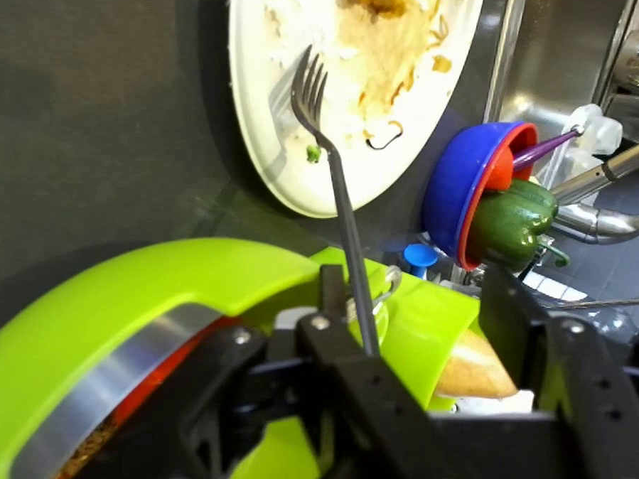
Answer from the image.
camera-to-spot at pixel (106, 146) distance (centimetres): 19.2
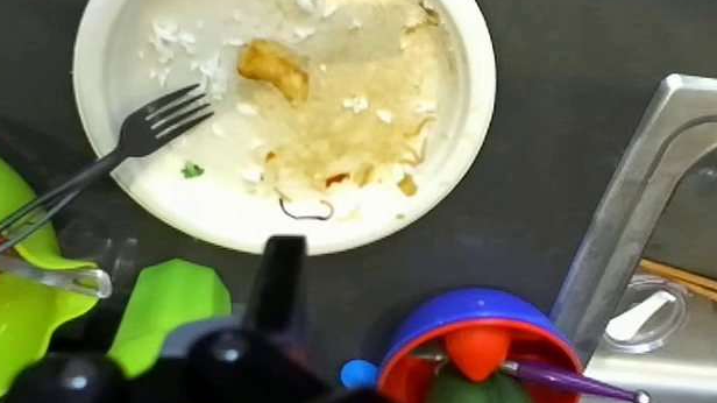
camera-to-dark fork located at (84, 175) distance (centimetres): 44.1
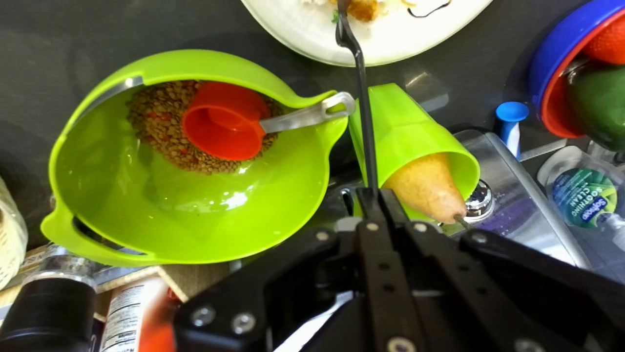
camera-to-round blue-and-green label located at (585, 200) distance (centimetres): 41.4
